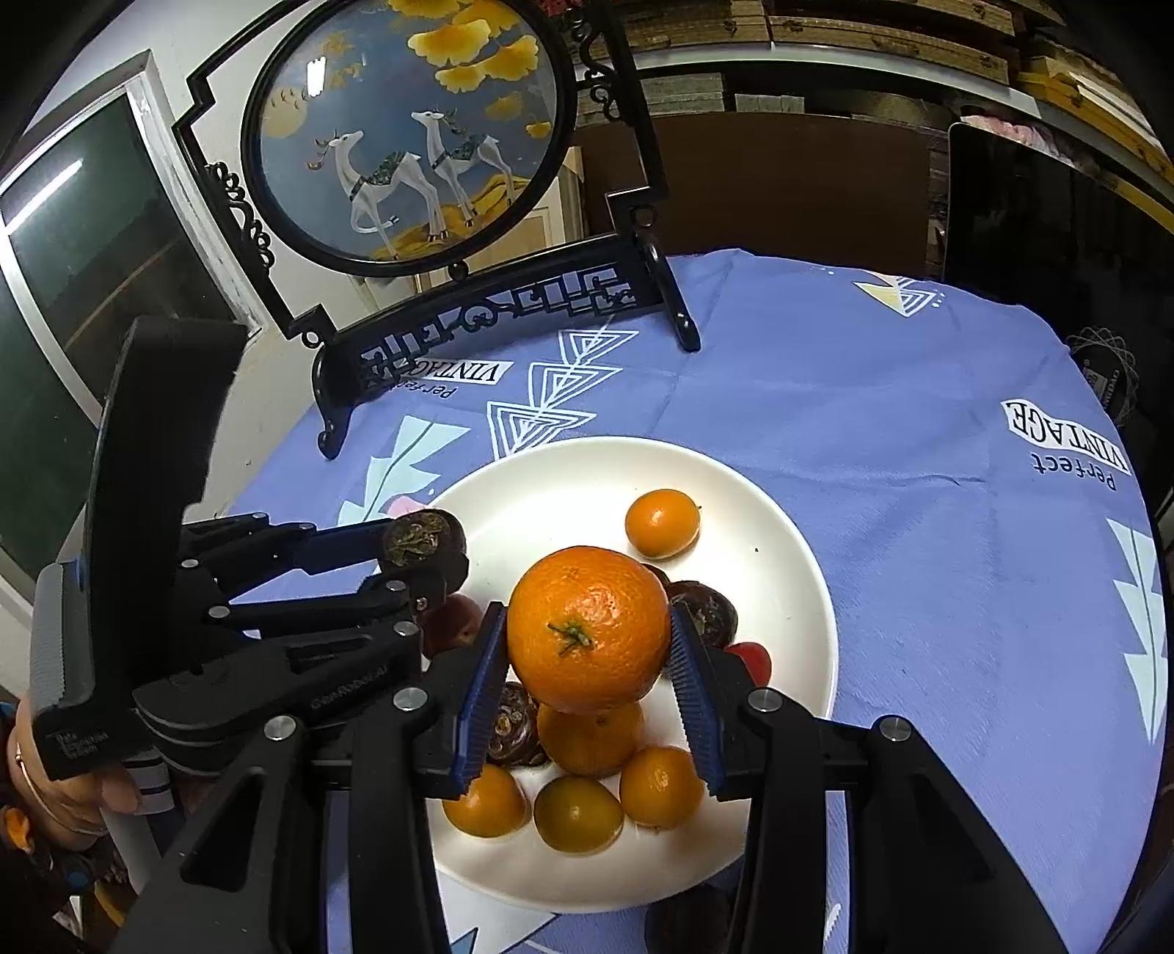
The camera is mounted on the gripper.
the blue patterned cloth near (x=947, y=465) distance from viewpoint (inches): 8.9
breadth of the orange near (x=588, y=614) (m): 0.039
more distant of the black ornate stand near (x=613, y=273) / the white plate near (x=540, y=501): black ornate stand
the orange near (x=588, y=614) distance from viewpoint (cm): 9.9
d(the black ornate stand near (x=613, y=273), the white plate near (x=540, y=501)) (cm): 24.6
